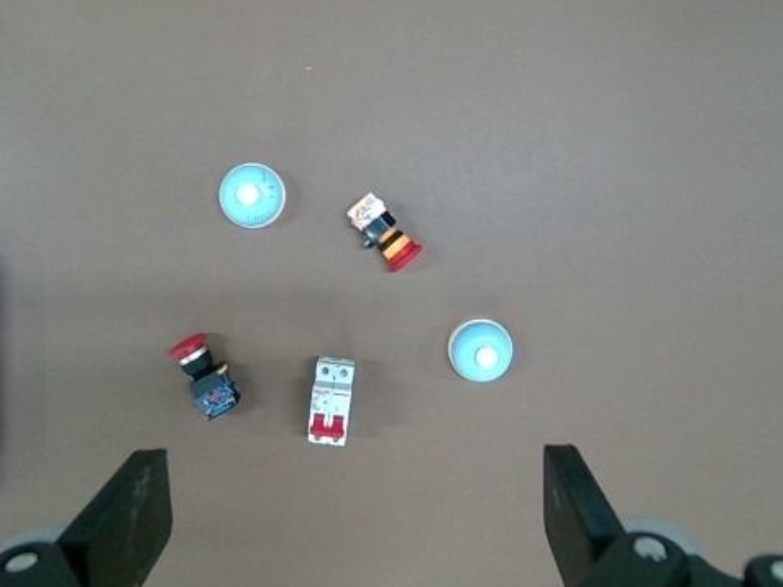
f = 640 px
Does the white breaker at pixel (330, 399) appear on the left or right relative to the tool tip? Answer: Left
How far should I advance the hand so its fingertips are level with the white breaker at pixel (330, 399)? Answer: Roughly 16.0 inches
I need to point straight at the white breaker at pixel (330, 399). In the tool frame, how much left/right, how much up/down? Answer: Left: 1.9 inches; down: 5.8 inches
